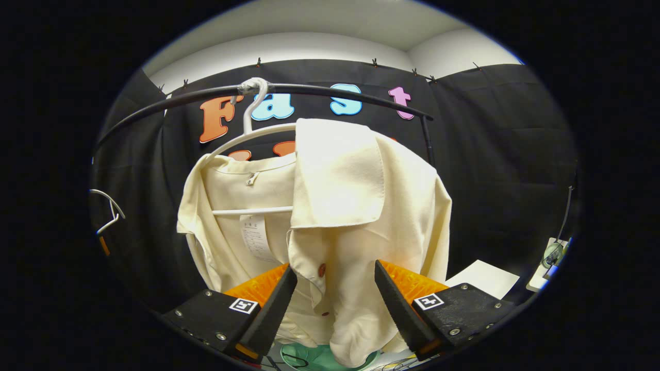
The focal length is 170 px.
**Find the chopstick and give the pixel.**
There isn't a chopstick in this view.

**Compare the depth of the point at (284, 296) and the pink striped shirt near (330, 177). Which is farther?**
I can't spot any pink striped shirt.

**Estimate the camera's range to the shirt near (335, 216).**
about 0.106 metres

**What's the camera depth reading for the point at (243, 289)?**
about 0.082 metres

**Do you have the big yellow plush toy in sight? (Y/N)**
N

